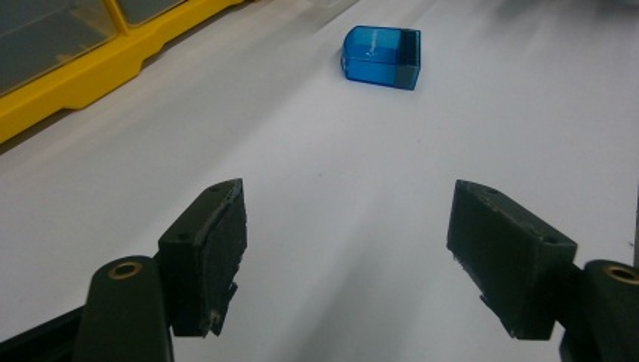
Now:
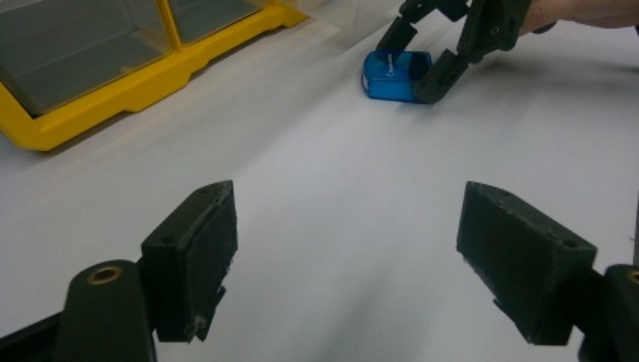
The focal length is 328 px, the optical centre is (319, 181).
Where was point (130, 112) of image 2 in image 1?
[71, 109]
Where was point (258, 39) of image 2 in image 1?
[222, 17]
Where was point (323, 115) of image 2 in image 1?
[298, 103]
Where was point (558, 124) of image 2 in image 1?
[555, 103]
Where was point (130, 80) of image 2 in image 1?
[68, 71]
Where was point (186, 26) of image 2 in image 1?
[132, 3]
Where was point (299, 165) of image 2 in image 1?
[272, 164]
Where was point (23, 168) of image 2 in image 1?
out of view
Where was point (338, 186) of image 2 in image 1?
[317, 187]
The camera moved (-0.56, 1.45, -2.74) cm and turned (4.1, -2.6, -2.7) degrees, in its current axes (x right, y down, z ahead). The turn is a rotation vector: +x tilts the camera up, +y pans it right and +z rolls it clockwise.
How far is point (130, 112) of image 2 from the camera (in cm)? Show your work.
Same point in image 1: (71, 109)
Lens distortion: small
Corrected for the turn = (71, 109) rotated by (-4.1, 2.6, 2.7) degrees = (100, 124)
Shift in x = 100 - 130 = -30 px
Pixels from centre = 100 - 319 = -219 px
Depth = (focal length * move right - pixels from centre * move ahead) / shift = (328 * (-0.56) - (-219) * (-2.74)) / (-30) = (-183.68 - 600.06) / (-30) = -783.74 / (-30) = 26.1 cm
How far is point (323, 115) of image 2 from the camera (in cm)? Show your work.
Same point in image 1: (298, 103)
Lens distortion: small
Corrected for the turn = (298, 103) rotated by (-4.1, 2.6, 2.7) degrees = (316, 127)
Shift in y = 127 - 115 = 12 px
Pixels from centre = 127 - 181 = -54 px
Depth = (focal length * move down - pixels from centre * move ahead) / shift = (328 * 1.45 - (-54) * (-2.74)) / 12 = (475.6 - 147.96) / 12 = 327.64 / 12 = 27.3 cm
